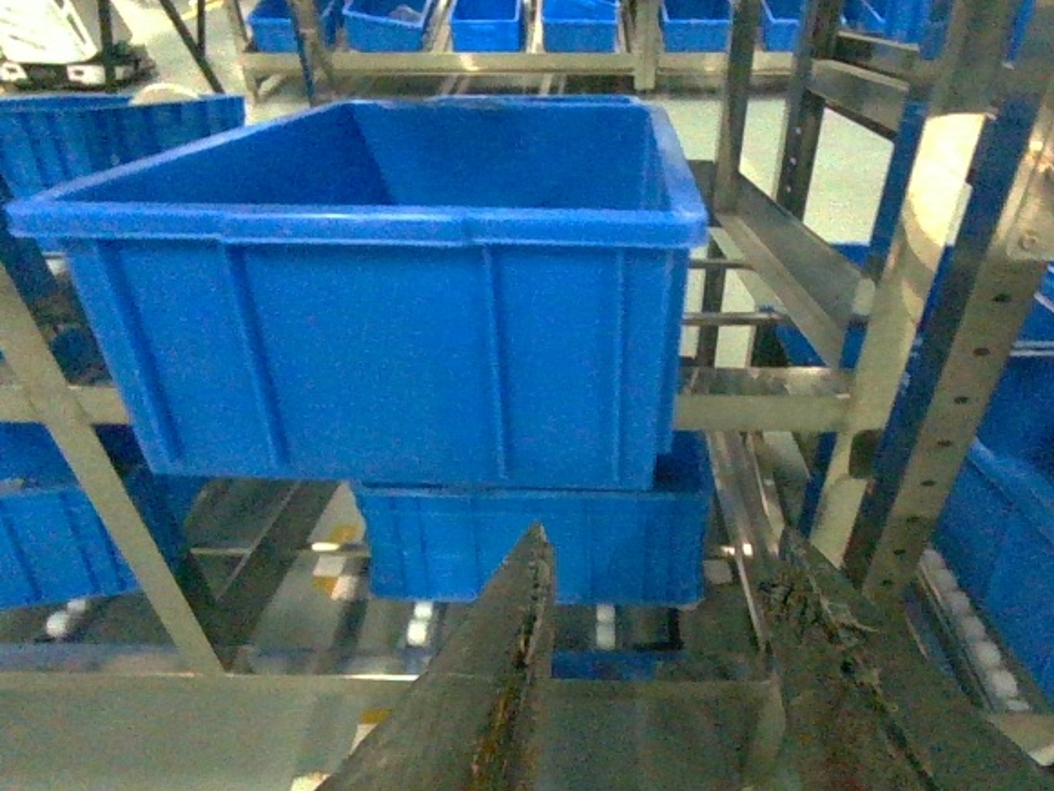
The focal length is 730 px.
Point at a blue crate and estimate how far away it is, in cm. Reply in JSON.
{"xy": [309, 378], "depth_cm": 40.1}
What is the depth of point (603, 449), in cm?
42.2
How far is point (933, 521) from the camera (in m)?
0.721
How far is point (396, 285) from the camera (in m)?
0.368
